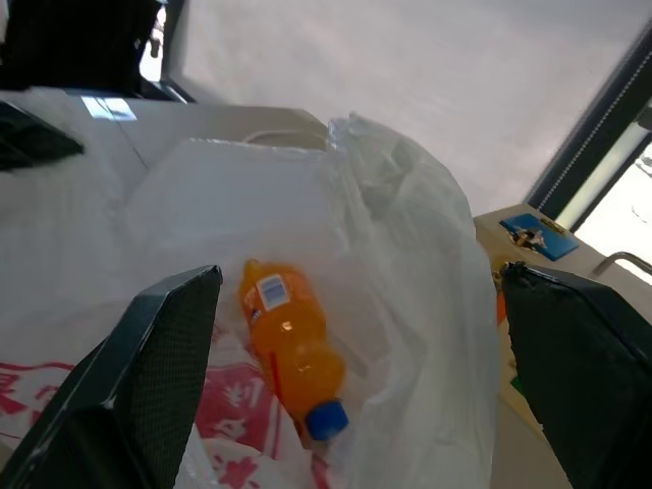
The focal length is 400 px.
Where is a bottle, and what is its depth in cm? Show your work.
Pixel: (289, 346)
Endpoints: (260, 261), (329, 438)
Size in pixels = sqrt((329 - 260)**2 + (438 - 261)**2) = 190 px
True size ~ 12.9 cm
Distance = focal length * true size / size in pixels = 400 * 12.9 / 190 = 27.2 cm
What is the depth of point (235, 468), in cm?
20.6
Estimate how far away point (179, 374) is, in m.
0.08
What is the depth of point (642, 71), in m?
0.59
